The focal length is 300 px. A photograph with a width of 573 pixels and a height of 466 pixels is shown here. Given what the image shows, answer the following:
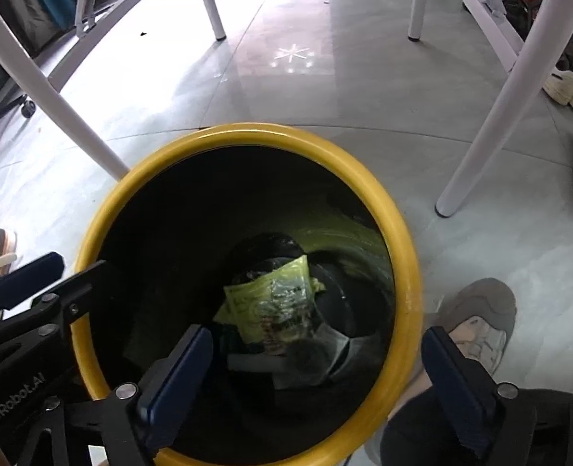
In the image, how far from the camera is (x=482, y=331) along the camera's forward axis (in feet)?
0.864

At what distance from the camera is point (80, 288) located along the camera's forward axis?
11.1 centimetres

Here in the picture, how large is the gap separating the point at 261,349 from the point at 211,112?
1.457 feet

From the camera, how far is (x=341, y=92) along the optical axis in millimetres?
515

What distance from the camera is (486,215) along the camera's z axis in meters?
0.384

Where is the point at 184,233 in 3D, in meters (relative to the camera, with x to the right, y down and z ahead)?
(-0.102, 0.000, 0.285)

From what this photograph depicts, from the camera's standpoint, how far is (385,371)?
13.1cm

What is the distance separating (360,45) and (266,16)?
310 mm

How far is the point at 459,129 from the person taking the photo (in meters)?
0.450

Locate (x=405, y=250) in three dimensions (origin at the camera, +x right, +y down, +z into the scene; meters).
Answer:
(0.062, 0.009, 0.147)

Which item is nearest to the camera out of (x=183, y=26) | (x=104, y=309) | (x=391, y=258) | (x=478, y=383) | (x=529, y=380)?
(x=478, y=383)

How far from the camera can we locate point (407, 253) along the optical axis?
0.146 m

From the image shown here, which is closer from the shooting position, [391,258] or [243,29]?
[391,258]

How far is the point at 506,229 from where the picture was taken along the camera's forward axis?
14.58 inches

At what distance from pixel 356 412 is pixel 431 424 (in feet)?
0.369

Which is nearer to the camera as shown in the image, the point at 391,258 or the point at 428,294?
the point at 391,258

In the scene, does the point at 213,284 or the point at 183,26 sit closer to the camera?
the point at 213,284

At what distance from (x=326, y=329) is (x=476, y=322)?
7.06 inches

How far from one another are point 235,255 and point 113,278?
0.797 feet

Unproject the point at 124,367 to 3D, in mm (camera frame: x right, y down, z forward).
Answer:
(-133, 105, 196)

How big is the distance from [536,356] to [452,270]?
0.656 feet

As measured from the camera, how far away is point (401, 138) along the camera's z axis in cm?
45.7

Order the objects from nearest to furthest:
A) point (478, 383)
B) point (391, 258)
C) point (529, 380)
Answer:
1. point (478, 383)
2. point (391, 258)
3. point (529, 380)
